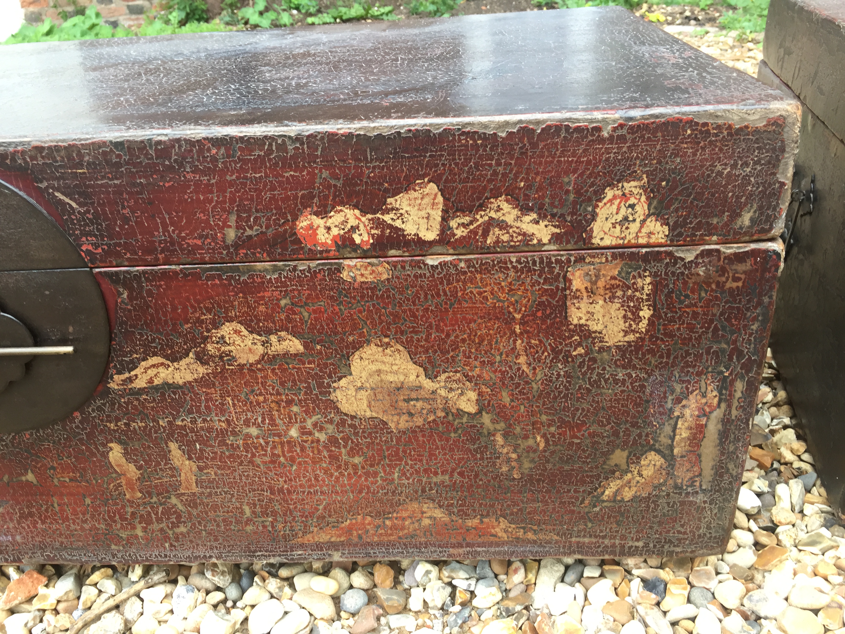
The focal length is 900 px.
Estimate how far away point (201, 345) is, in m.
0.474
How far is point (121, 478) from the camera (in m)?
0.512
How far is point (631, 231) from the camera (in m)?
0.442
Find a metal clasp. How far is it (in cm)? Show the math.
Position in the image: (798, 213)
Opposite edges: (783, 260), (814, 174)
Apparent span = √((814 - 783)² + (260 - 174)²) = 91 px
True span ≈ 6.5 cm
Distance from the camera = focal length · true span / apparent span = 900 · 6.5 / 91 = 64.3 cm
